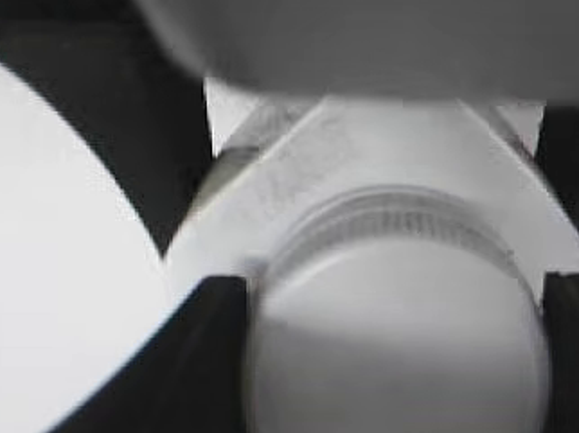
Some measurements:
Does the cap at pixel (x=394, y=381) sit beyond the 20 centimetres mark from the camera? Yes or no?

No.

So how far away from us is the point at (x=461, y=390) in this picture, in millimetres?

Close to 107 millimetres.

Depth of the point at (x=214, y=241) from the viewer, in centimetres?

About 13.5 centimetres.

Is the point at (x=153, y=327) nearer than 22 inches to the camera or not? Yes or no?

Yes.

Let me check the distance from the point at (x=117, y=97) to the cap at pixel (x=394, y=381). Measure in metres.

approx 0.057 metres

